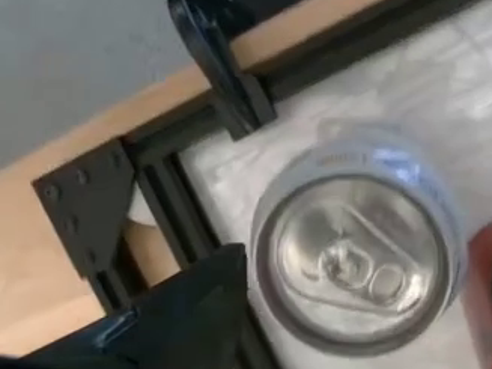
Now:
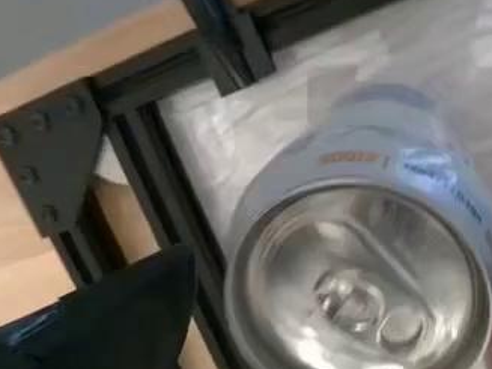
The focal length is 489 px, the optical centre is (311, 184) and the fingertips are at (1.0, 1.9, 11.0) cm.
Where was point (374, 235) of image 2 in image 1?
[361, 212]
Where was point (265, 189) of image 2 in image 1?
[277, 189]
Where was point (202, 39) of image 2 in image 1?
[217, 96]
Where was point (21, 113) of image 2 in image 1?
[66, 170]
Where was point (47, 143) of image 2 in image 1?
[87, 195]
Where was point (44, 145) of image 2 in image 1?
[84, 196]
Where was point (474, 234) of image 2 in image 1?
[431, 205]
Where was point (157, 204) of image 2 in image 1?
[182, 240]
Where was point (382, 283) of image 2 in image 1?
[370, 248]
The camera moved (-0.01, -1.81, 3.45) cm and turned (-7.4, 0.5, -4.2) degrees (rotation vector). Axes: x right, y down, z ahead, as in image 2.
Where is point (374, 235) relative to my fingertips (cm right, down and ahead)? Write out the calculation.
Same point in image 1: (361, 212)
Lens distortion: small
With the camera's turn undone = (361, 212) rotated by (7.4, -0.5, 4.2) degrees = (357, 152)
Shift in y = 152 − 235 = -83 px
Pixels from centre = 152 − 184 = -32 px
Depth = (focal length × move down − pixels from centre × move ahead) / shift = (489 × (-1.81) − (-32) × 3.45) / (-83) = (-885.09 − (-110.4)) / (-83) = -774.69 / (-83) = 9.3 cm
Right of the camera = (x − centre x) × depth / focal length = (374 − 311) × 9.3 / 489 = 1.2 cm
Down from the camera = (y − centre y) × depth / focal length = (235 − 184) × 9.3 / 489 = 1.0 cm
Offset = (right, down, depth) − fingertips = (1.2, 1.0, 9.3) − (1.0, 1.9, 11.0) = (0.2, -0.9, -1.7) cm
If I closed now, would that point be between the fingertips? maybe
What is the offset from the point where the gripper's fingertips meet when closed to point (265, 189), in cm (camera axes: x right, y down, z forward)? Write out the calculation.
Same point in image 1: (277, 189)
Lens distortion: small
With the camera's turn undone = (277, 189) rotated by (7.4, -0.5, 4.2) degrees = (274, 123)
Shift in y = 123 − 189 = -66 px
Pixels from centre = 123 − 184 = -61 px
Depth = (focal length × move down − pixels from centre × move ahead) / shift = (489 × (-1.81) − (-61) × 3.45) / (-66) = (-885.09 − (-210.45)) / (-66) = -674.64 / (-66) = 10.2 cm
Right of the camera = (x − centre x) × depth / focal length = (265 − 311) × 10.2 / 489 = -1.0 cm
Down from the camera = (y − centre y) × depth / focal length = (189 − 184) × 10.2 / 489 = 0.1 cm
Offset = (right, down, depth) − fingertips = (-1.0, 0.1, 10.2) − (1.0, 1.9, 11.0) = (-2.0, -1.8, -0.8) cm
If I closed now, would that point be between the fingertips? no
